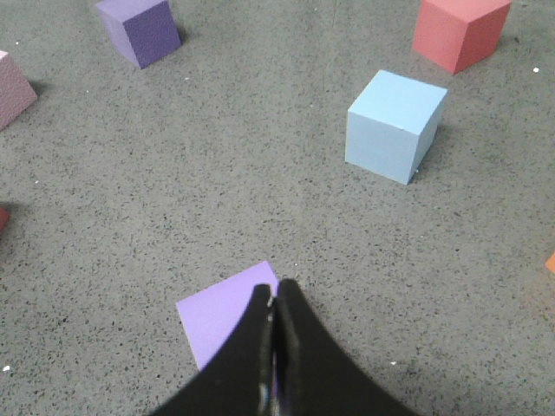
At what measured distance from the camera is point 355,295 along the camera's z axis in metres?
0.313

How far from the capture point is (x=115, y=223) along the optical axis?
37.0 cm

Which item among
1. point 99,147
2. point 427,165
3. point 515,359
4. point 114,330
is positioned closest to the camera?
point 515,359

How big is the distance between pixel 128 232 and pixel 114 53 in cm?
27.1

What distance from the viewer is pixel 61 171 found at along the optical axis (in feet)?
1.354

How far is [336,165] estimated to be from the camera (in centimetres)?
39.0

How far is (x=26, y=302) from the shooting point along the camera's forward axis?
33.2cm

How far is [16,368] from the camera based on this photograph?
302mm

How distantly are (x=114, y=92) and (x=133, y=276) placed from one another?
0.238 m

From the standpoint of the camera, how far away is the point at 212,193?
38.1cm

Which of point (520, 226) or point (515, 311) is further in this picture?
point (520, 226)

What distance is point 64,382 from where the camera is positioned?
0.294 metres

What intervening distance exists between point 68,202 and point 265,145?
18.8cm

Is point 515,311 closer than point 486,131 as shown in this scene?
Yes

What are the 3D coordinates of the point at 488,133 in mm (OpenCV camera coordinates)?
(197, -59, 396)

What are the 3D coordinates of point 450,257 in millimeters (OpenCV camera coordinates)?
(133, 45, 324)

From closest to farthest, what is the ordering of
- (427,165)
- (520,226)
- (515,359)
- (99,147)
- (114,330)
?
1. (515,359)
2. (114,330)
3. (520,226)
4. (427,165)
5. (99,147)

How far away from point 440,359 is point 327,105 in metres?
0.260

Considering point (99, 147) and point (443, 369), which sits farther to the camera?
point (99, 147)

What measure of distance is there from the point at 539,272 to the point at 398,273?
0.327 ft

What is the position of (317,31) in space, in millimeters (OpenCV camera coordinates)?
(52, -201, 518)

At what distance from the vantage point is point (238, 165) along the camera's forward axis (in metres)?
0.399

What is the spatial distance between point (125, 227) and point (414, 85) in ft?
0.889
